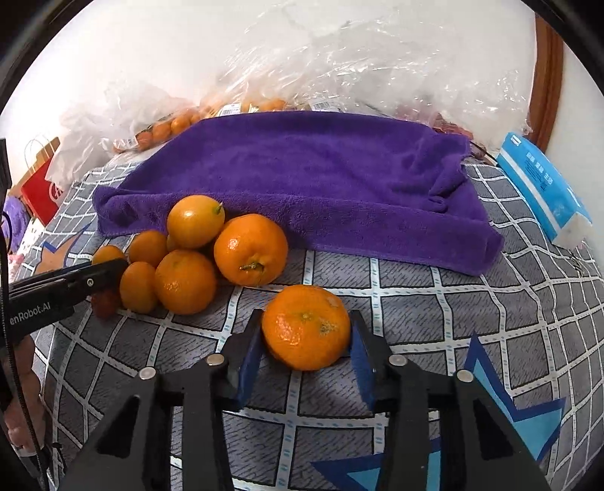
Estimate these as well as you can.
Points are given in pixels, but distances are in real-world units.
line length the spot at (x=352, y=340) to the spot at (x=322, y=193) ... 13 cm
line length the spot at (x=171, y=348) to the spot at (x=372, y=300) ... 12 cm
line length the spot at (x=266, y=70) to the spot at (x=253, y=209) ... 32 cm
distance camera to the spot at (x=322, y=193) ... 19 cm
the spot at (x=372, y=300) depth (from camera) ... 13 cm
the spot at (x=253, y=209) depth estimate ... 14 cm
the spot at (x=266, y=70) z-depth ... 29 cm
